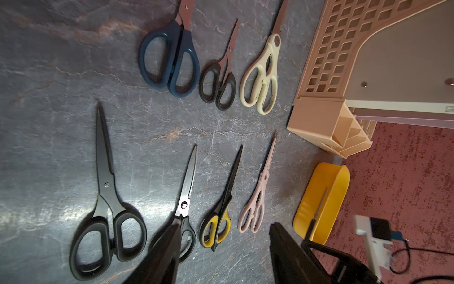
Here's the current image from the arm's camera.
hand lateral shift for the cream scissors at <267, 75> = 7.1 cm to the right.
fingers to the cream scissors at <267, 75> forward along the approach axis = 22.4 cm.
